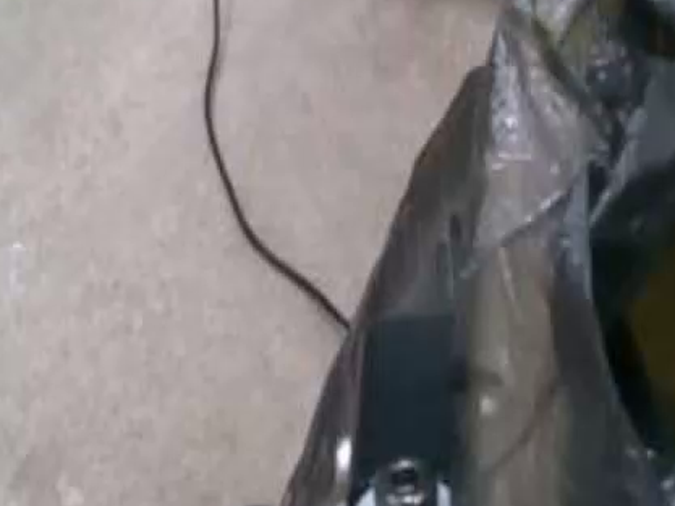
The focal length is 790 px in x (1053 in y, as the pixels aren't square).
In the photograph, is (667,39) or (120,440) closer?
(667,39)

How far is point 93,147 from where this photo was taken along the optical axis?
0.904m

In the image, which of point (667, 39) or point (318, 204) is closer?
point (667, 39)

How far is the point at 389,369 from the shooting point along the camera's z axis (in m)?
0.122

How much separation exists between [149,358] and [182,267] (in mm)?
81

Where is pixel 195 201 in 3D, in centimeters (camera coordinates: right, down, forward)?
(-14.2, -4.0, 82.2)

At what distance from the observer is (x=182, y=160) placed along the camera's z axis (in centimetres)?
86.1

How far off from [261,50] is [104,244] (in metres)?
0.251

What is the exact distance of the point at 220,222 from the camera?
2.624ft

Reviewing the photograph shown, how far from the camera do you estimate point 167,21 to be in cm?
100.9

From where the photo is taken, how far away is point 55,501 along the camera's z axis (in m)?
0.668

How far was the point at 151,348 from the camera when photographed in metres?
0.732

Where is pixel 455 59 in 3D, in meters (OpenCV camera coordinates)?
(0.128, -0.158, 0.851)

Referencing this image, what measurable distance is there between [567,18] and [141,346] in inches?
25.42

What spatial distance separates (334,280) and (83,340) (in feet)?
0.775

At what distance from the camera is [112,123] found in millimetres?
922

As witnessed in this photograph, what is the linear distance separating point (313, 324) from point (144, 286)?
0.582 ft

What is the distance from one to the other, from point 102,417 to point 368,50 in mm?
410

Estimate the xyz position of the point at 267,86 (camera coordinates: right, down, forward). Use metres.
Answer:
(-0.076, -0.140, 0.898)

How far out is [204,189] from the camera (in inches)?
32.60
